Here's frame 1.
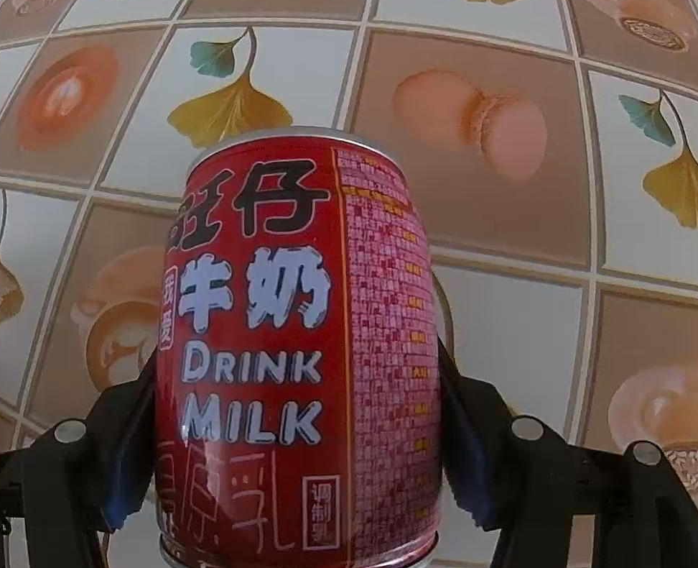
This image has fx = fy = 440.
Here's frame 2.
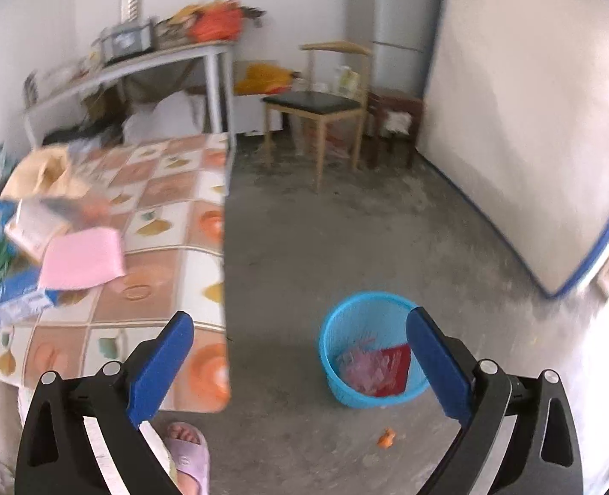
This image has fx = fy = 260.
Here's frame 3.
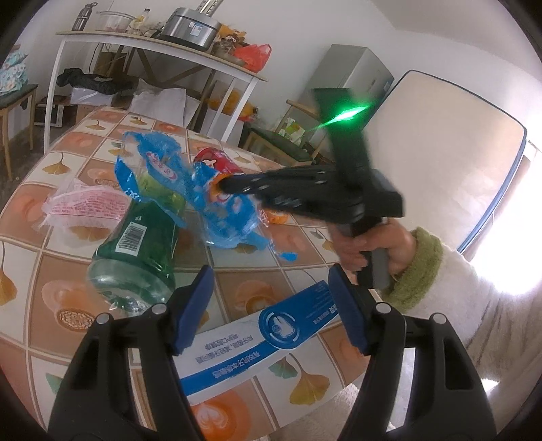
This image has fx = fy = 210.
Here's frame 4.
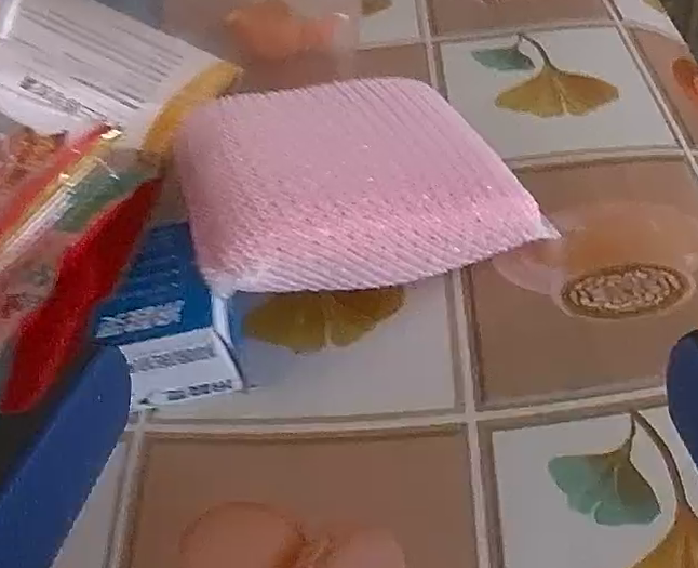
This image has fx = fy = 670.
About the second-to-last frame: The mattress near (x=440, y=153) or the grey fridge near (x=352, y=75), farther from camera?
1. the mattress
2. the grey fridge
2. the grey fridge
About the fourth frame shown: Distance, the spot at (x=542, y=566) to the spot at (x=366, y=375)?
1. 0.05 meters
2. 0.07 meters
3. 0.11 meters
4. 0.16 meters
2. 0.07 meters
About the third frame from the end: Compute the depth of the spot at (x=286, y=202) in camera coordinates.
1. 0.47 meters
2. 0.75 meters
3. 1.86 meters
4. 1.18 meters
4. 1.18 meters
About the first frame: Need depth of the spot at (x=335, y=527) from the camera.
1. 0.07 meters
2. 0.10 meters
1. 0.07 meters
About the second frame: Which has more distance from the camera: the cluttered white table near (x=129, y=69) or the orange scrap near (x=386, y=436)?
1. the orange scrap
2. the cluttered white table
2. the cluttered white table
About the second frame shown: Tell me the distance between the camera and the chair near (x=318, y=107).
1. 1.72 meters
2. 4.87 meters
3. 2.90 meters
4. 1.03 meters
4. 1.03 meters
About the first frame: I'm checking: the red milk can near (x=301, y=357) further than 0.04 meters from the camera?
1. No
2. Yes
2. Yes
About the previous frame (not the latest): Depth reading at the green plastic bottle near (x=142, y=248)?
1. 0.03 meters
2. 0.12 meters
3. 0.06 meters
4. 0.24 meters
2. 0.12 meters
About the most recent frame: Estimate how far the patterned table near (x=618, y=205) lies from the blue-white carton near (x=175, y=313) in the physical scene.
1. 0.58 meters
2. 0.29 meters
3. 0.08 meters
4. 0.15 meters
4. 0.15 meters
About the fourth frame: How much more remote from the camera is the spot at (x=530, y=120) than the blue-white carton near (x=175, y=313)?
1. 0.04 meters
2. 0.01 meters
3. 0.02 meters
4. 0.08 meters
4. 0.08 meters
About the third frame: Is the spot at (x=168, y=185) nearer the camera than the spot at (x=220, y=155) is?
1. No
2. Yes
2. Yes
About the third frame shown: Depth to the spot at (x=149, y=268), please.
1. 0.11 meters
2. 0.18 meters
1. 0.11 meters
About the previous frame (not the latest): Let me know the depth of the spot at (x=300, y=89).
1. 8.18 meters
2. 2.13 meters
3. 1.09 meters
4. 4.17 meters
2. 2.13 meters
